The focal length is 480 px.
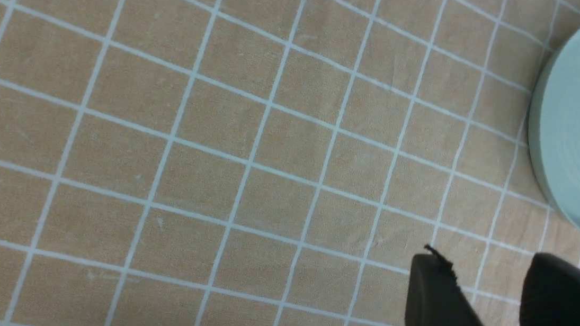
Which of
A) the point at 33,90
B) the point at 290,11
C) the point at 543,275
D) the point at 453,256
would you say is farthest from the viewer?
the point at 453,256

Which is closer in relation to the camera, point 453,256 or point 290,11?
point 290,11

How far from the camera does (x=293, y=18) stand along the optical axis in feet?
0.969

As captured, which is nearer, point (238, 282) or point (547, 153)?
point (238, 282)

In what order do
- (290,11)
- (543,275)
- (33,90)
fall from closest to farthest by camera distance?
(543,275) → (33,90) → (290,11)

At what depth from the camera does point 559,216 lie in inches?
14.94

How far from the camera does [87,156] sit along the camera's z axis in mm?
255

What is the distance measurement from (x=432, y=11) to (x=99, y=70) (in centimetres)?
22.2

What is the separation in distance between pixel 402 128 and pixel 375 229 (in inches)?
2.82

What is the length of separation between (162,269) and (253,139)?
0.298 ft

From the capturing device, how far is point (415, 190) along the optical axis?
33.4 centimetres

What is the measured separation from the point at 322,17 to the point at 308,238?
0.141 m

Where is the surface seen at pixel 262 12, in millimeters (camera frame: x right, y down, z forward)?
(-16, -90, 288)

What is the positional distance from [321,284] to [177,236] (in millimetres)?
99

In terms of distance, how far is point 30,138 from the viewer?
24.5 centimetres

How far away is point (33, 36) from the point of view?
0.801ft

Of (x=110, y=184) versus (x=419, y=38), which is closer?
(x=110, y=184)

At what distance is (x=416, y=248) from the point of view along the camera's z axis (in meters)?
0.336

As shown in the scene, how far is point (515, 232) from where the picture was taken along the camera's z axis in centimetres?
37.1

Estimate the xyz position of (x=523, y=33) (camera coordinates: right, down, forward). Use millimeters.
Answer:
(179, -100, 366)

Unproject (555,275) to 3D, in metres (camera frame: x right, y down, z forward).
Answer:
(0.057, 0.024, 0.102)

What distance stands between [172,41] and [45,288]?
147 millimetres

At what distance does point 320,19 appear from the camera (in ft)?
0.993
